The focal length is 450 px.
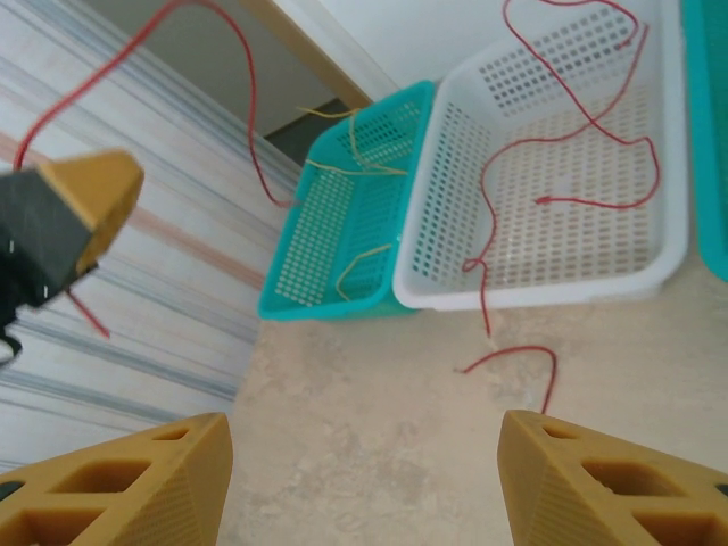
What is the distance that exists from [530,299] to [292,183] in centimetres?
72.7

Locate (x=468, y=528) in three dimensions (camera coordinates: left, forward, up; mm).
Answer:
(-101, 419, -243)

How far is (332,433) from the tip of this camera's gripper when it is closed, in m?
0.534

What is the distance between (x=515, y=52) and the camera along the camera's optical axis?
1.775ft

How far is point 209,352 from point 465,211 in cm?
55.3

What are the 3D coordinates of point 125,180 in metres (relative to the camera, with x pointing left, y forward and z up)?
(0.118, 0.223, 0.045)

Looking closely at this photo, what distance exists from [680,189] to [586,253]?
0.464 ft

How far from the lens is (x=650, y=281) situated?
0.306 meters

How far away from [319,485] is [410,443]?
0.495 ft

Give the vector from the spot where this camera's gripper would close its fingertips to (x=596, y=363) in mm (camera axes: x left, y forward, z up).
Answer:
(-214, 312, -51)

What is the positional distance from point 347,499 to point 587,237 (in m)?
0.402

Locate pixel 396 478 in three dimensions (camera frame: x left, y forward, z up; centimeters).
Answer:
(-3.9, 49.7, -23.2)

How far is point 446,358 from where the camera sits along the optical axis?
0.522 metres

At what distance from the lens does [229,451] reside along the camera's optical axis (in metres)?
0.095

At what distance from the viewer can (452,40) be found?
0.673 metres

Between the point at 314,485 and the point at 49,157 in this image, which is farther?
the point at 49,157

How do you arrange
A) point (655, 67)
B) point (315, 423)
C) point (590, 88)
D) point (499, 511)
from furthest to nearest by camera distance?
point (315, 423), point (590, 88), point (655, 67), point (499, 511)

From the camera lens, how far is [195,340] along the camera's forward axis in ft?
2.707

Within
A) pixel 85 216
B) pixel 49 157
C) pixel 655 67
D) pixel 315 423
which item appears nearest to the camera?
pixel 85 216

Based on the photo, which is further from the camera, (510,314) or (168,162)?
(168,162)

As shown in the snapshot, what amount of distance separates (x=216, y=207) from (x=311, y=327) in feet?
1.079

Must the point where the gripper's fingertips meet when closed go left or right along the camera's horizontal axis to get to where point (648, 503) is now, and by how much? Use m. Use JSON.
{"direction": "right", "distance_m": 0.038}

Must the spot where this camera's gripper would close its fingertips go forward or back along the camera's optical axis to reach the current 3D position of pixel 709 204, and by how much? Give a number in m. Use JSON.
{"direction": "forward", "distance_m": 0.207}

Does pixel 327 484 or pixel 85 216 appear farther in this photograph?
pixel 327 484

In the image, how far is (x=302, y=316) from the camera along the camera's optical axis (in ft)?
1.907

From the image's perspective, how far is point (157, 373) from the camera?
77.4 cm

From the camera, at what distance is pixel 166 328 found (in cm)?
79.2
